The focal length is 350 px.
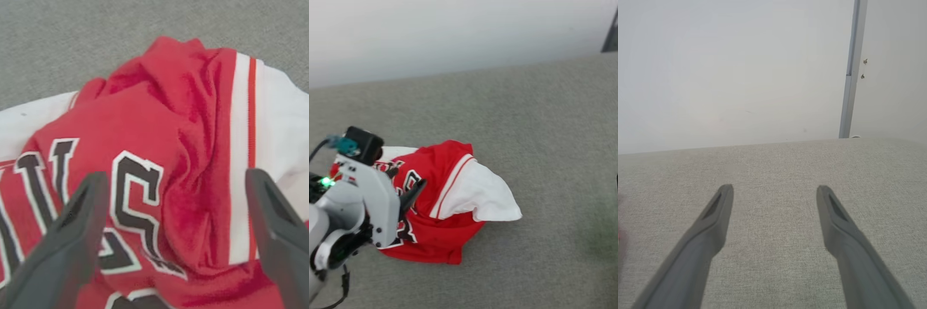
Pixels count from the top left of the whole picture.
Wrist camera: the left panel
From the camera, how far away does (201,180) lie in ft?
0.54

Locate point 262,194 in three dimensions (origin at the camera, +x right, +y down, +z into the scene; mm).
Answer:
(27, 10, 86)

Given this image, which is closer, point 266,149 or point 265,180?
point 265,180

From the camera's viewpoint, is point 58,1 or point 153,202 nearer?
point 153,202

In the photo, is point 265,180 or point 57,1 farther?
point 57,1

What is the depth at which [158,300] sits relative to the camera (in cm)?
15.6

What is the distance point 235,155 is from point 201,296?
6.5cm

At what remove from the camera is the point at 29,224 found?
0.15m

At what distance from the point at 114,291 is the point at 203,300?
0.129 feet

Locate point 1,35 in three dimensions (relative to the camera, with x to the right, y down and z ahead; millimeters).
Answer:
(-112, -88, 255)

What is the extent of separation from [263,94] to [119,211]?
0.302 feet

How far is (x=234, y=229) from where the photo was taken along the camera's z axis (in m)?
0.16

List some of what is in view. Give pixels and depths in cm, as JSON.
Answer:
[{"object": "red shirt", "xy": [170, 117], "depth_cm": 16.3}]

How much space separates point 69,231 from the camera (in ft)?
0.27

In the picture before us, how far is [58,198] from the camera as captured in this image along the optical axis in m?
0.15

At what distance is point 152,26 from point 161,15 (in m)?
0.01

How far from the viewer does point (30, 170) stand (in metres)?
0.16

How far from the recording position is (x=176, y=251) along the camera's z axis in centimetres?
15.4
